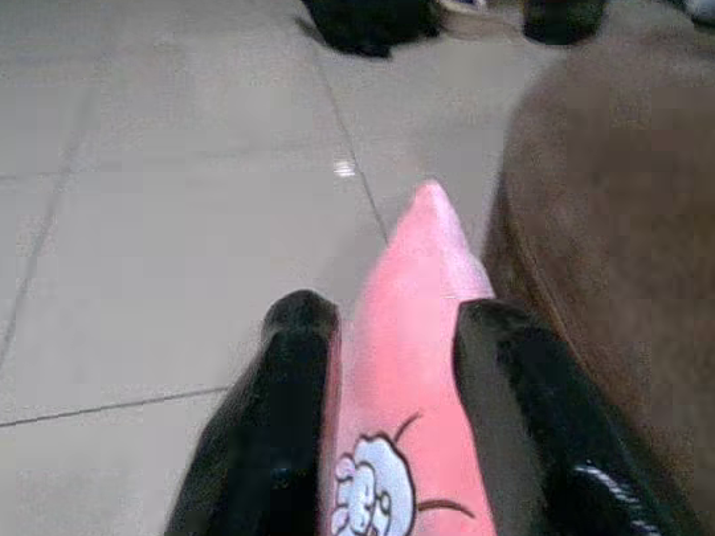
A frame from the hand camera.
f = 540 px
What is the Euclidean distance between the spot at pixel <628, 125> and the spot at pixel <473, 278> in centimeters? Tell me briefly. approx 17.6 centimetres
Looking at this photo, what's the depth of the spot at pixel <473, 278> in centimeters? Answer in a sentence. The camera is 26.5 centimetres from the spot at pixel <473, 278>.
I need to know which of the spot at pixel <605, 361> and the spot at pixel <228, 225> is farther from the camera. Answer in a sentence. The spot at pixel <228, 225>, it's more distant.
Could you estimate how far the spot at pixel <628, 125> is from the camera in centimeters? Tell me briefly. Around 35.0 centimetres.
